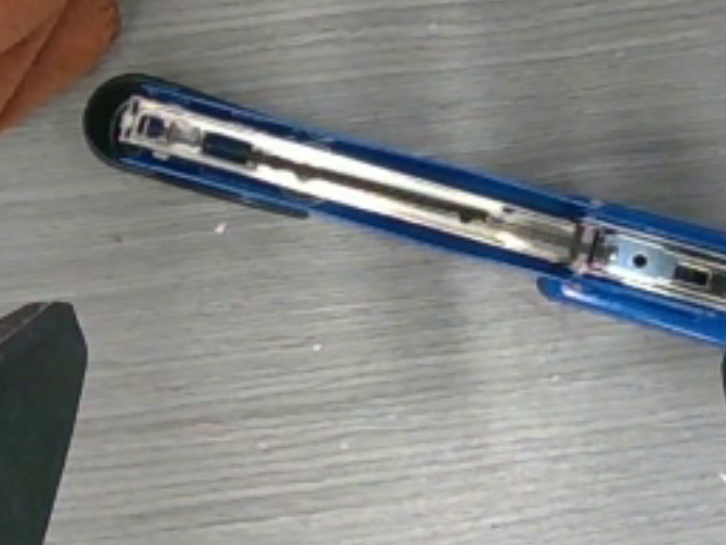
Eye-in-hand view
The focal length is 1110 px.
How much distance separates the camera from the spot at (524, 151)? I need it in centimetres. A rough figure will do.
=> 33 centimetres
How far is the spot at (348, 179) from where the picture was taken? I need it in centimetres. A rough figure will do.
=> 31 centimetres
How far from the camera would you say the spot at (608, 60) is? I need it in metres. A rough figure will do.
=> 0.33 metres
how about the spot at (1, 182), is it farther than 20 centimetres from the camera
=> yep
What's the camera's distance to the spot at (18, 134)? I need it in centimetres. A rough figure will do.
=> 33 centimetres
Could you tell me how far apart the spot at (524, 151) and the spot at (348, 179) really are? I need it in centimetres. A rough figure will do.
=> 6 centimetres
